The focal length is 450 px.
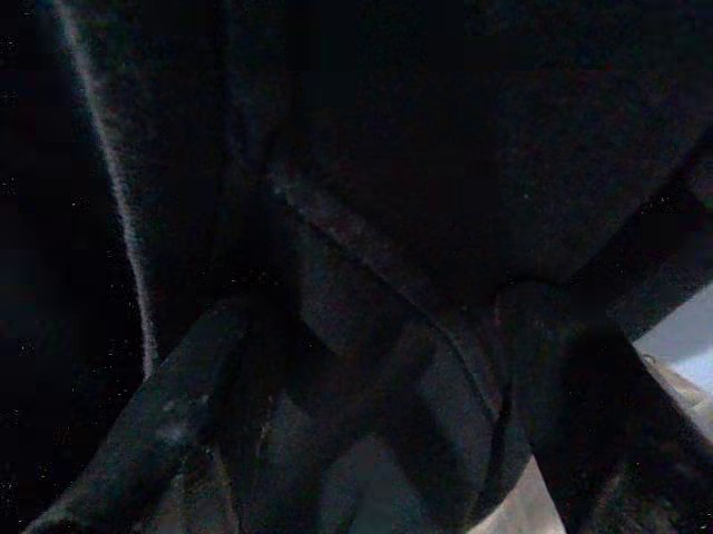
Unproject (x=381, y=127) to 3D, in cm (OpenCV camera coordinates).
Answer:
(0.4, -2.2, 7.2)

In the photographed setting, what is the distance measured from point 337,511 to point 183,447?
78 mm

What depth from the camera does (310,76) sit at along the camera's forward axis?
2.58 inches

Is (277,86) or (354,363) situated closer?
(277,86)

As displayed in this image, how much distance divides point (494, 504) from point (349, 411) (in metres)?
0.055

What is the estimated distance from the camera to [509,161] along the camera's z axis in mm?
78

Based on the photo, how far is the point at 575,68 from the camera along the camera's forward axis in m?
0.069

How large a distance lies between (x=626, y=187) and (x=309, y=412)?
0.257 ft

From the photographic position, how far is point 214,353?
64 mm

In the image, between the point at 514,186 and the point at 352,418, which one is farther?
the point at 352,418

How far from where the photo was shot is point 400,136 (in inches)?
2.87

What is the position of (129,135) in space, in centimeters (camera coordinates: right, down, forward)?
(-3.1, -1.7, 6.1)

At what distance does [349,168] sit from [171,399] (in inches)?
1.71

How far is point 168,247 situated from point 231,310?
15 millimetres

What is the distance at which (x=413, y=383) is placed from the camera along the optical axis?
100mm

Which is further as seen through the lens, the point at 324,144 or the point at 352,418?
the point at 352,418

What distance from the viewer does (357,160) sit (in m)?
0.074

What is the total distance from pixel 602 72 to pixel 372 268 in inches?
1.92

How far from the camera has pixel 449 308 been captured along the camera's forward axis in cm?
9.3

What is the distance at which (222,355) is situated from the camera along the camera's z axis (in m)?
0.064

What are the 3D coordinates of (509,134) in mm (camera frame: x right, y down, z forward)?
(26, -22, 75)
